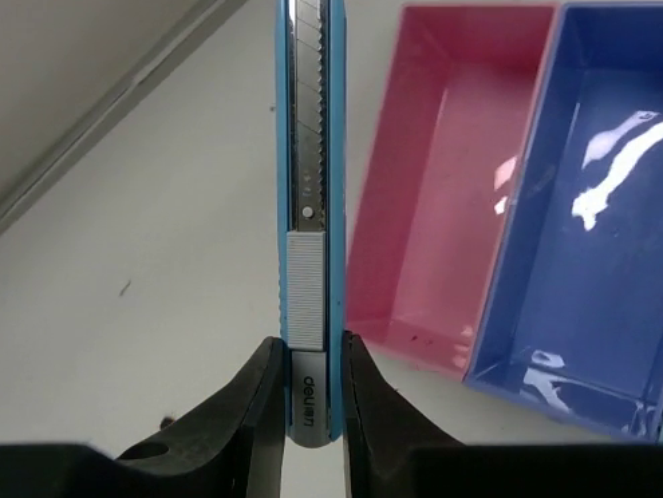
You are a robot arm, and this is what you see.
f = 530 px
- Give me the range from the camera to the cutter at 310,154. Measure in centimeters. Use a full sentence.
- The camera sees the cutter at 310,154 at a depth of 13.9 centimeters.
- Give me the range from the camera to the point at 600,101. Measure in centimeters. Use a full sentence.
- The camera sees the point at 600,101 at a depth of 27.3 centimeters.
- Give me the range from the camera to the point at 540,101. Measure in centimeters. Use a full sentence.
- The camera sees the point at 540,101 at a depth of 22.3 centimeters.
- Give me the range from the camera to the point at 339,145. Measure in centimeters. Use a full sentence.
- The camera sees the point at 339,145 at a depth of 14.0 centimeters.
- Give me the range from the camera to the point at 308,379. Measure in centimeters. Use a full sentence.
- The camera sees the point at 308,379 at a depth of 13.9 centimeters.
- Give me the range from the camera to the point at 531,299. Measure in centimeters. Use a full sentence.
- The camera sees the point at 531,299 at a depth of 28.3 centimeters.
